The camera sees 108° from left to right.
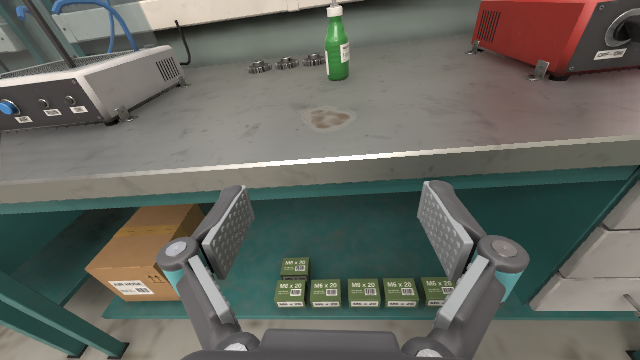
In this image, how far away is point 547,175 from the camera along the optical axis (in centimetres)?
31.4

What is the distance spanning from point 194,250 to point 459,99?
41.0 centimetres

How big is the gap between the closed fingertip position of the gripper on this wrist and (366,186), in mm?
214

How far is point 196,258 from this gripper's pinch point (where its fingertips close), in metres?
0.07

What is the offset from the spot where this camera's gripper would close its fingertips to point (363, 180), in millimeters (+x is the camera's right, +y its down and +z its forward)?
(46, -11, 155)

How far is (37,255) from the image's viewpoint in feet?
3.73

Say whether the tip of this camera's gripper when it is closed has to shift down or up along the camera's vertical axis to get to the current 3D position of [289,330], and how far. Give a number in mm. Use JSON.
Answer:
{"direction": "down", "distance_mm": 25}

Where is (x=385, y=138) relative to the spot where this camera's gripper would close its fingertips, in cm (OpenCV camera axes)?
(7.5, -6.4, 16.1)

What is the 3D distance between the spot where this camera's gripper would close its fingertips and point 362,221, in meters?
0.96

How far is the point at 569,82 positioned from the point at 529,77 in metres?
0.05

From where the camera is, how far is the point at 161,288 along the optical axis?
815 mm

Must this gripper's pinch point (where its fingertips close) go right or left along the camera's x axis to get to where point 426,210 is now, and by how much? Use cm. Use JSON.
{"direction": "right", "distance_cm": 4.7}

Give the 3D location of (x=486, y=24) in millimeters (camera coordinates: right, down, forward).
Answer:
(371, -346, 524)

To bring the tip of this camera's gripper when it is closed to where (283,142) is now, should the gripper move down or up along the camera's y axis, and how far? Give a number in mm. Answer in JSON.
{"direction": "up", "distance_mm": 63}

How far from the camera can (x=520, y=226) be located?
0.53 metres

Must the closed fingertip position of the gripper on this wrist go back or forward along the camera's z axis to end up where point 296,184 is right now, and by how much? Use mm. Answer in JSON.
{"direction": "forward", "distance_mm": 164}

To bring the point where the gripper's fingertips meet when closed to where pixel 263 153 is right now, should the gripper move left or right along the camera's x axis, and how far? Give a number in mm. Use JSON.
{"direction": "left", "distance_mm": 80}

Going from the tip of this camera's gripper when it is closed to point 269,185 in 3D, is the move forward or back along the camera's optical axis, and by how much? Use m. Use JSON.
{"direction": "forward", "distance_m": 0.168}

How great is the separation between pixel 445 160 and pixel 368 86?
263 millimetres

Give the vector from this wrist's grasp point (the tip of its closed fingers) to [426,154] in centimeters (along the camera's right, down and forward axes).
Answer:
(11.2, -4.0, 12.9)
